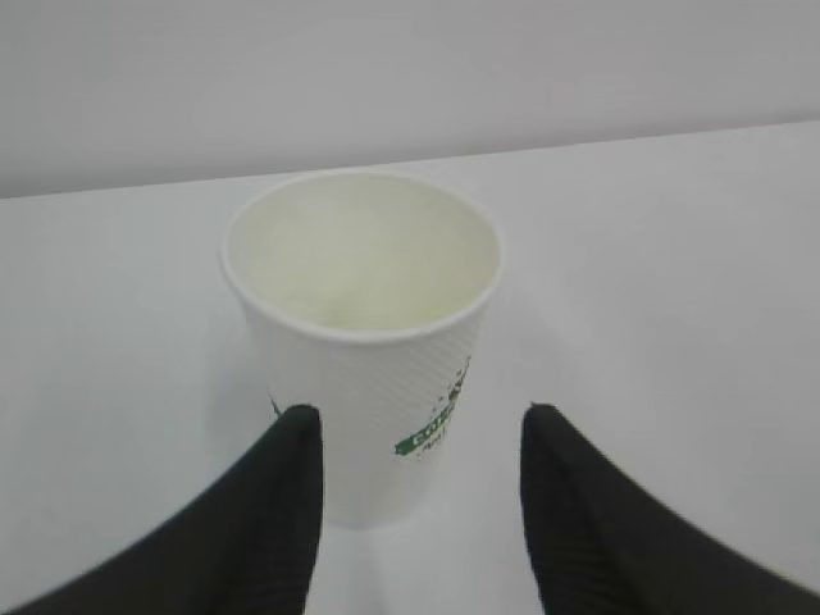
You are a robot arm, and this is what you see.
How long is the paper cup seen at <363, 274> from one end to the other in inches?
Answer: 4.2
Would the paper cup seen at <363, 274> go between two walls 2 in apart? Answer yes or no.
Answer: No.
